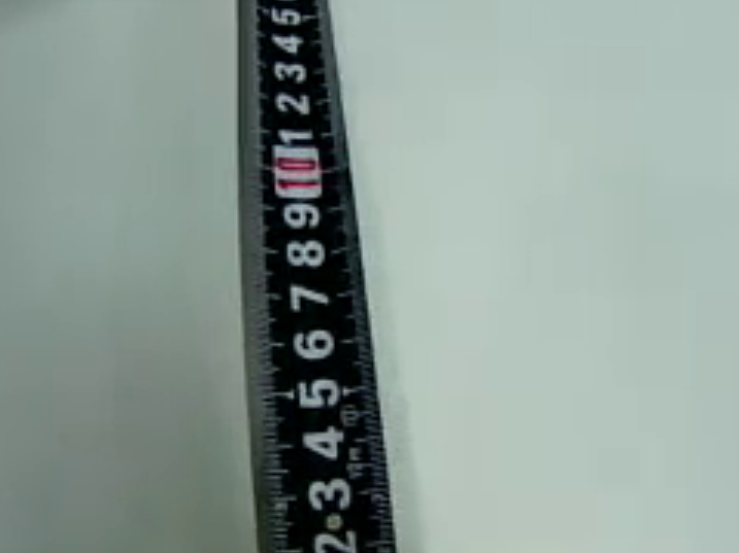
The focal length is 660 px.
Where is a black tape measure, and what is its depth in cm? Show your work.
Pixel: (310, 353)
Opposite edges: (246, 271), (360, 258)
Size in the image = sqrt((360 - 246)^2 + (271 - 258)^2) = 115 px
True size ≈ 2.3 cm
Distance = focal length * true size / size in the image = 660 * 2.3 / 115 = 13.2 cm
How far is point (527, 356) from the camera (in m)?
0.141
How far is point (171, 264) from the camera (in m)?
0.150
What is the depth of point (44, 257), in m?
0.151
